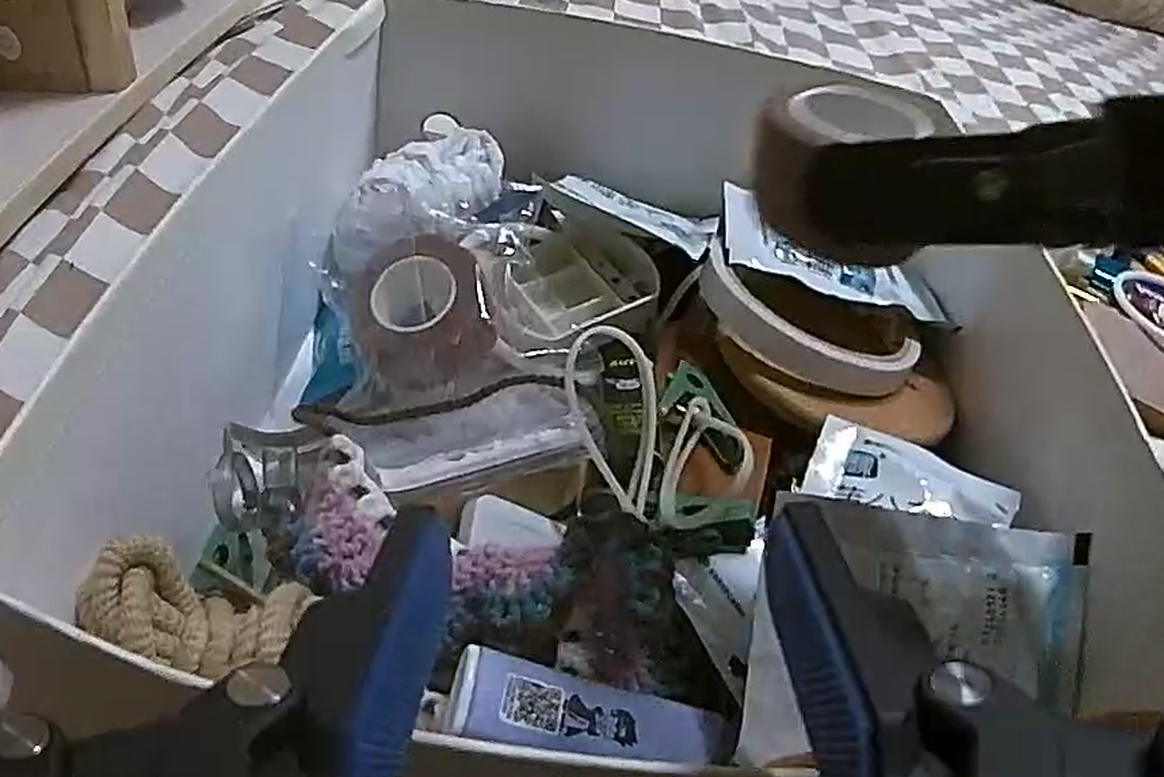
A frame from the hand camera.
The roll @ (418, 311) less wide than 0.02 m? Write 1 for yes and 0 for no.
0
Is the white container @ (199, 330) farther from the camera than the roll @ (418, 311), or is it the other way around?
The roll.
